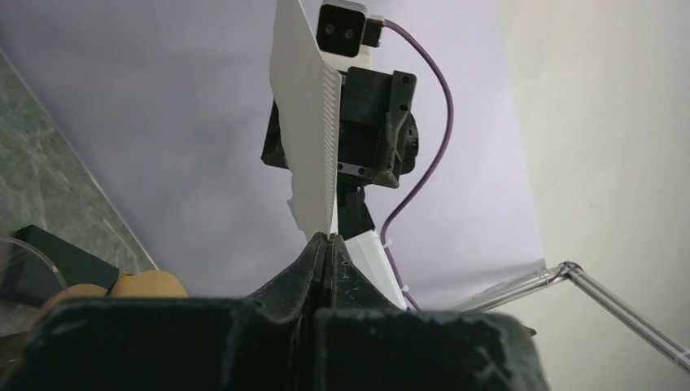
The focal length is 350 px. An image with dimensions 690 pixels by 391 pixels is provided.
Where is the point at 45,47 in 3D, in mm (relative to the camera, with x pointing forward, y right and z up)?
(626, -538, 270)

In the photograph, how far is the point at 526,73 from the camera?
84.8cm

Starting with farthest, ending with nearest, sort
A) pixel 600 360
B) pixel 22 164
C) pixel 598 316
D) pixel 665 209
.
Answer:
pixel 600 360 > pixel 598 316 > pixel 665 209 > pixel 22 164

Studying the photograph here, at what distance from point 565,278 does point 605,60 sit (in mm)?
582

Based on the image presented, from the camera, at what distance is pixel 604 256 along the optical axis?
3.673 feet

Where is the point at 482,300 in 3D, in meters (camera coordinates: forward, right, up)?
(0.971, 0.385, -0.286)

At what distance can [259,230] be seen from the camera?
0.817 m

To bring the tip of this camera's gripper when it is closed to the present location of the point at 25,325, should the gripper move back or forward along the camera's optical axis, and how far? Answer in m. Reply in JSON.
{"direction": "forward", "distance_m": 0.296}

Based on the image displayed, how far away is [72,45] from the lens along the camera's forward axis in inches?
24.82

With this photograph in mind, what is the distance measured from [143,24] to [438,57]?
0.569 meters

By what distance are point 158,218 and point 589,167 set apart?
1.131m

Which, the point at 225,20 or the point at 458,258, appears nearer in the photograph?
the point at 225,20

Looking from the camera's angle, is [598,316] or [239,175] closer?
[239,175]

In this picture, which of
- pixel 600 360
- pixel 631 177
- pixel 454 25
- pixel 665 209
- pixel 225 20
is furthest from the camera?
pixel 600 360

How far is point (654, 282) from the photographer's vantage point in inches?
47.24

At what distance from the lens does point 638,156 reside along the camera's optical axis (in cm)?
99.5

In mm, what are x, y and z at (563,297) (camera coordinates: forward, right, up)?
(1228, 774, -352)

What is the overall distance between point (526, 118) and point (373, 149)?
739mm

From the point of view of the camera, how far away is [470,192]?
2.824 feet

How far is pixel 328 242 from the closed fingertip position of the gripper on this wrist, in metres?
0.022

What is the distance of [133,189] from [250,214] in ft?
0.815

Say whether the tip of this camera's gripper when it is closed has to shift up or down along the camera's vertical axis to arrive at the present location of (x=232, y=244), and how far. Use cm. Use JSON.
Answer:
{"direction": "down", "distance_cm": 9.2}

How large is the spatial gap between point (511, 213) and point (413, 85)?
72.0 centimetres

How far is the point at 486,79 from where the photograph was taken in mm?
758

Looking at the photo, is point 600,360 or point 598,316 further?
point 600,360

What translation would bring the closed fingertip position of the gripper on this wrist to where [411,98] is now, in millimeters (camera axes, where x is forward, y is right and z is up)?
(149, 63, 102)

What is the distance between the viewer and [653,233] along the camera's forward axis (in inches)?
43.89
